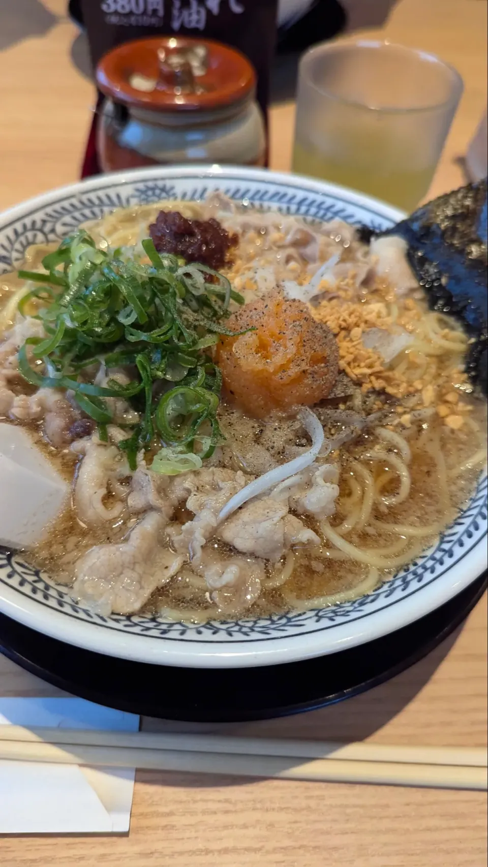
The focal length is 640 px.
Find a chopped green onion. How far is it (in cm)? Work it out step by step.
Location: (134, 341)
Edges: (55, 250), (217, 441)
Span in the image = √((217 - 55)² + (441 - 250)²) = 250 px
Real span ≈ 8.3 cm
Depth = focal length · real span / span in the image = 640 · 8.3 / 250 = 21.2 cm
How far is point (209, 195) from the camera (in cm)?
30.0
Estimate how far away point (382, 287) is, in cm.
27.7
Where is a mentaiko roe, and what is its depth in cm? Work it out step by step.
Location: (276, 357)
Edges: (222, 373), (335, 340)
Span in the image = √((335 - 222)² + (373 - 340)²) = 118 px
Real span ≈ 4.0 cm
Depth = focal length · real span / span in the image = 640 · 4.0 / 118 = 21.7 cm
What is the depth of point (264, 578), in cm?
19.7
